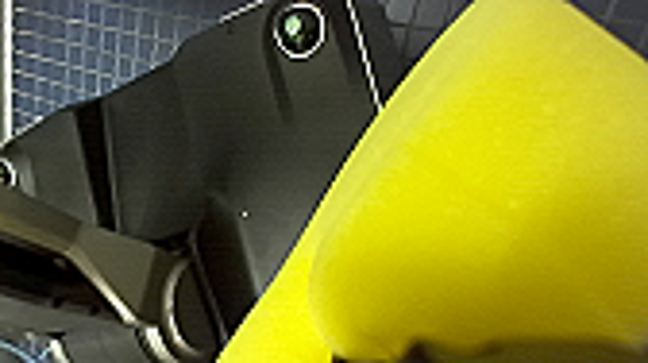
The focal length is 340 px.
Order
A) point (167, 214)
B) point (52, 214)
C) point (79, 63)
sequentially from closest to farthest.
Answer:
point (52, 214), point (167, 214), point (79, 63)

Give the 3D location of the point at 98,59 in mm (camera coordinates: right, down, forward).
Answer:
(-516, -297, 798)

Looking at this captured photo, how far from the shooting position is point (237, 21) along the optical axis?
0.38 metres

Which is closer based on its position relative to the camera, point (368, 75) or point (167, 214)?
point (368, 75)

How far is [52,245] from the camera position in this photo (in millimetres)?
284

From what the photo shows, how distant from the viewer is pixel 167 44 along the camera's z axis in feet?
2.39

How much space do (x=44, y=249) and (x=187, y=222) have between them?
0.18 meters

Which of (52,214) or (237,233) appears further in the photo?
(237,233)

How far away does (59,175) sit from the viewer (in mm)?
504

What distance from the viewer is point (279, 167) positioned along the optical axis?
0.37 m

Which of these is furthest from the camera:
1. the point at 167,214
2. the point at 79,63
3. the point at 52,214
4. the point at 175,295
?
the point at 79,63

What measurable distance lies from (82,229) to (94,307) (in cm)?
7.1

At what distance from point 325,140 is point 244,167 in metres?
0.10

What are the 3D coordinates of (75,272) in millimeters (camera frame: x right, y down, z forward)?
(-217, 79, 303)

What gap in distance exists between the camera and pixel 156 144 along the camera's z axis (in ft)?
1.58

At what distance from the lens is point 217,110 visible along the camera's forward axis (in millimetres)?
398

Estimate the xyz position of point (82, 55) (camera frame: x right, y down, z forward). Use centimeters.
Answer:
(-56.2, -31.1, 81.1)

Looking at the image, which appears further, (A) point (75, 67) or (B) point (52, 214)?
(A) point (75, 67)

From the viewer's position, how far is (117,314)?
31.1cm

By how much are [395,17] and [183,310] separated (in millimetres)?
540

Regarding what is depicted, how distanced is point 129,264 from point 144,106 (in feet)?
0.88

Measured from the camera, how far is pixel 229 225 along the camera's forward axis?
1.301ft

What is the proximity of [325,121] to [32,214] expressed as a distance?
0.884 feet
